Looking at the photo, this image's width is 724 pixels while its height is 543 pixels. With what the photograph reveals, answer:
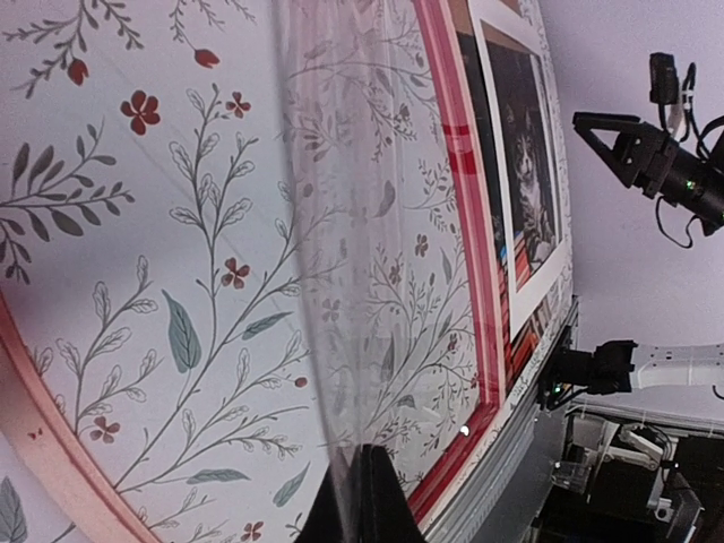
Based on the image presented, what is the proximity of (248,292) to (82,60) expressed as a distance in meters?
0.121

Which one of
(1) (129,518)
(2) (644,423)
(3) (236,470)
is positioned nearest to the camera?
(1) (129,518)

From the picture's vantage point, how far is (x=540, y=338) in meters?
0.507

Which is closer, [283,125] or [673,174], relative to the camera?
[283,125]

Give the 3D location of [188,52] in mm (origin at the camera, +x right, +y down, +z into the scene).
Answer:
(-72, -90, 136)

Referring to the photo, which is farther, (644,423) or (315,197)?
(644,423)

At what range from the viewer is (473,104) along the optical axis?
0.316m

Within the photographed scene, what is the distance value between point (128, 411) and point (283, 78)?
0.545 feet

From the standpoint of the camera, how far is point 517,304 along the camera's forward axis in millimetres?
418

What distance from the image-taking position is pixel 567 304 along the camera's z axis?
67.0 centimetres

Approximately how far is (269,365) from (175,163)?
10.2 cm

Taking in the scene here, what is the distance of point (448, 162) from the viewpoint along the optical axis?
11.61 inches

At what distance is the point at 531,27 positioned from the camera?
0.495m

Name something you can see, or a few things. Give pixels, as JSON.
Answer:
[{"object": "clear sheet", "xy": [328, 226]}]

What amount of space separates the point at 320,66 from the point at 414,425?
0.839 ft

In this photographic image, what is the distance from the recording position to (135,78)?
0.120 metres

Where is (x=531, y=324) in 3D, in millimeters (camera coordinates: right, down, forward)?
(225, 76, 465)

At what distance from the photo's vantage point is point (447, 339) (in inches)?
12.02
